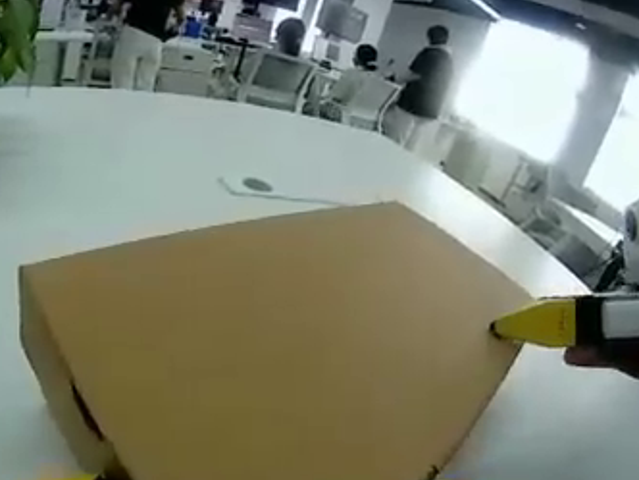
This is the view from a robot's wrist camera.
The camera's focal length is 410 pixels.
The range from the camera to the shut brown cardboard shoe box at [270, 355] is 0.13 m.
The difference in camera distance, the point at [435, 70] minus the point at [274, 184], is 2.52 m.
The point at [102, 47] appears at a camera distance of 2.31 m.
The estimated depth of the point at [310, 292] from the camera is 0.17 m.
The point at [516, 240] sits 0.79 m from the camera.
